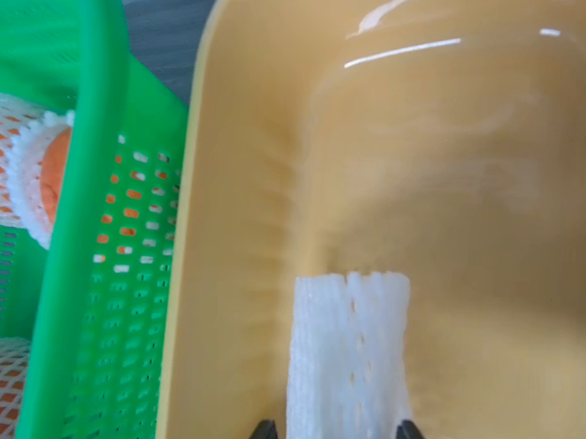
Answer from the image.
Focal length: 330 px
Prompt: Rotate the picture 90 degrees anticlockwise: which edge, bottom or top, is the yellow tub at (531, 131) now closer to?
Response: top

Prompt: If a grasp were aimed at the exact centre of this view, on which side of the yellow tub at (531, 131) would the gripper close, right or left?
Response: left

